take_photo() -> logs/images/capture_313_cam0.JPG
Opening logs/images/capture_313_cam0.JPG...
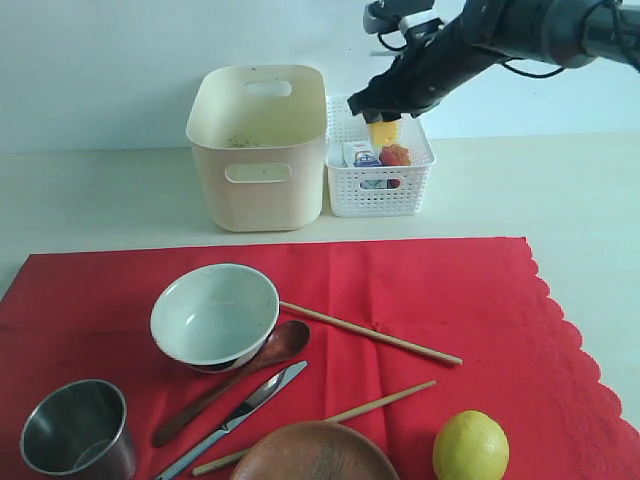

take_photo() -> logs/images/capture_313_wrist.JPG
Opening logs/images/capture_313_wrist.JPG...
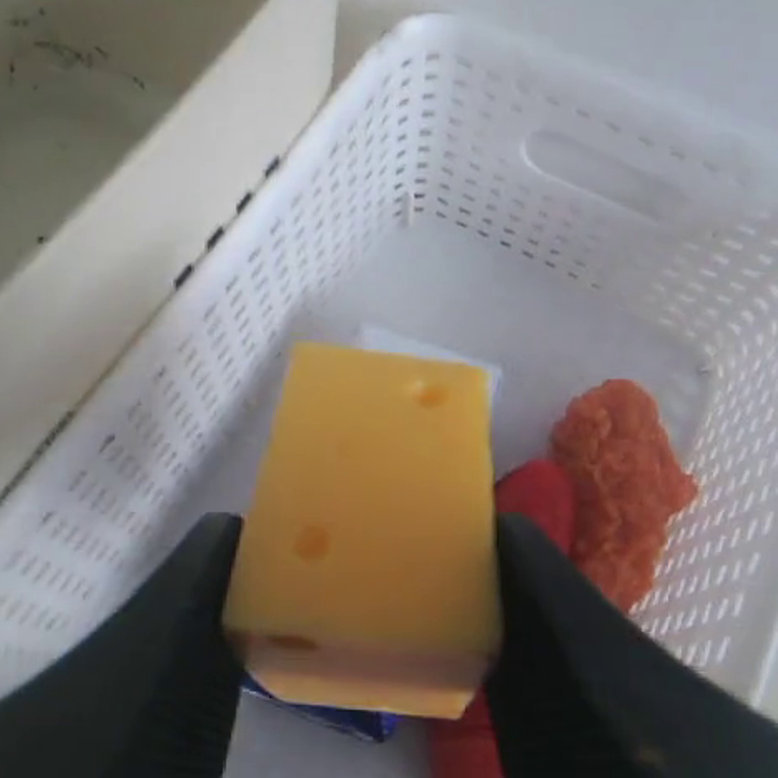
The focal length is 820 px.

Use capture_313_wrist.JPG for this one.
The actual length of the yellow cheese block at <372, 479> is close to 2.1 inches.
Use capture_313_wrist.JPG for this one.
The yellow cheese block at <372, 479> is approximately 1.3 inches in width.
